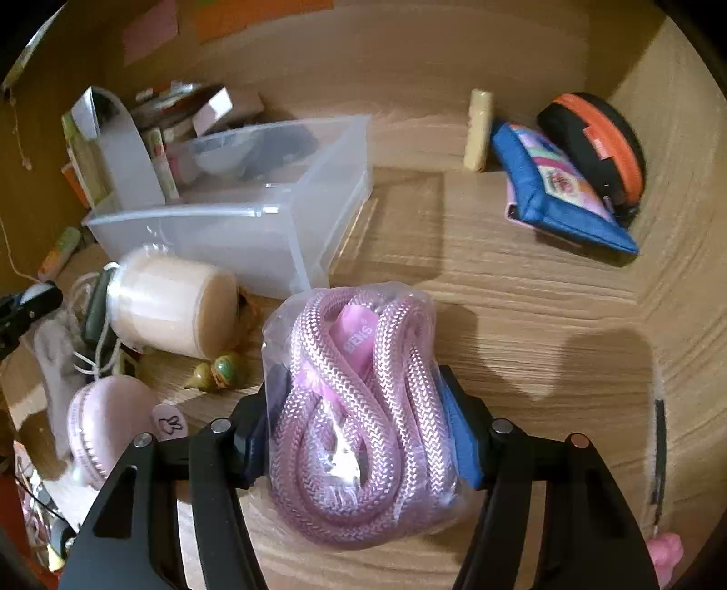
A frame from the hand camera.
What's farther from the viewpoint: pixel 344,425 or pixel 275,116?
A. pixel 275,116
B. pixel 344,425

A

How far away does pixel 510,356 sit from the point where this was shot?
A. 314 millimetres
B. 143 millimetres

B

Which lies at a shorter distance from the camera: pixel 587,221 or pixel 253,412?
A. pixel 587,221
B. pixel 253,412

B

